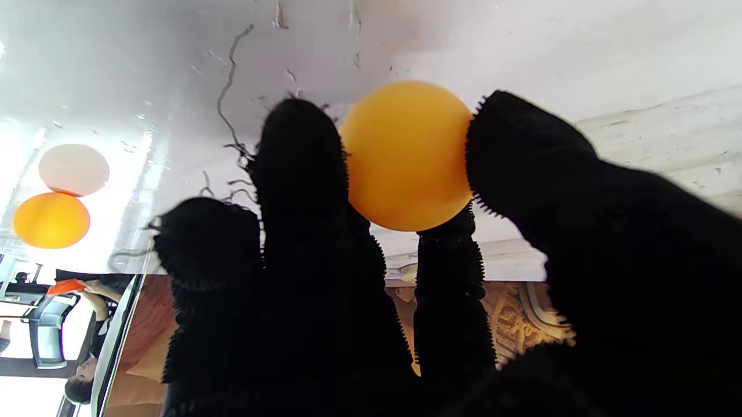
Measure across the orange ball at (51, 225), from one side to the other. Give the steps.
Physical span ~ 3.7 cm
Edges: (51, 193), (51, 248)
Span in pixels = 248 - 193 = 55 px
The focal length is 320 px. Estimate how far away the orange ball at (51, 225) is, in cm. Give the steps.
Depth = focal length * physical span / span in pixels = 320 * 3.7 / 55 = 21.5 cm
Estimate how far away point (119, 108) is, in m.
0.14
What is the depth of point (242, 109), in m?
0.14
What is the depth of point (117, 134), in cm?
15.7
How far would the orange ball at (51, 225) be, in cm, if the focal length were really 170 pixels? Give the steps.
Depth = focal length * physical span / span in pixels = 170 * 3.7 / 55 = 11.4 cm
